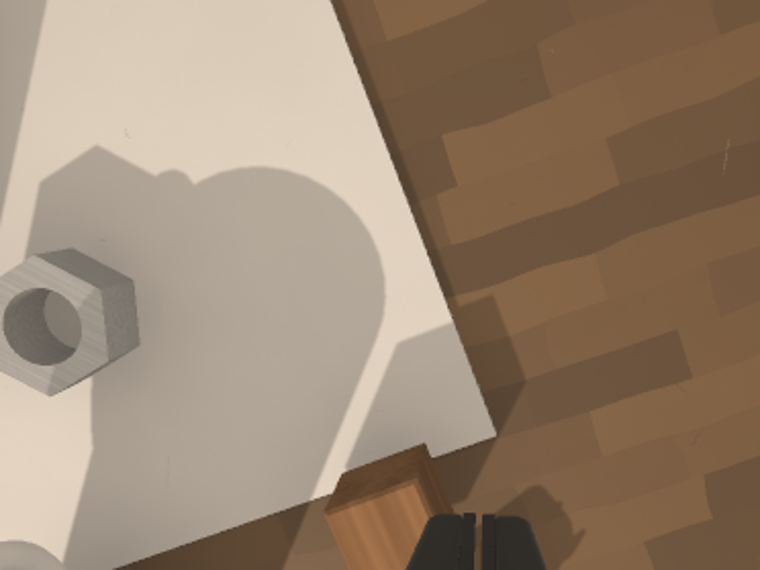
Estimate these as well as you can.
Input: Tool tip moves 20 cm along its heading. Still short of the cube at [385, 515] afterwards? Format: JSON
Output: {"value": false}
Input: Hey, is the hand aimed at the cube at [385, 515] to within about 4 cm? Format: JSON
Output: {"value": false}
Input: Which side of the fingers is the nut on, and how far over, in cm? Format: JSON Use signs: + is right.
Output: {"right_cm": -14.7}
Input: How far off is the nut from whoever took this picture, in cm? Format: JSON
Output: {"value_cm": 22.9}
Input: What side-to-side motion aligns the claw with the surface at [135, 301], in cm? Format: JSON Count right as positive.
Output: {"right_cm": -11.6}
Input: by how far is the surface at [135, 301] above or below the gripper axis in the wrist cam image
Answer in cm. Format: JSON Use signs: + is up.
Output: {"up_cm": 0.4}
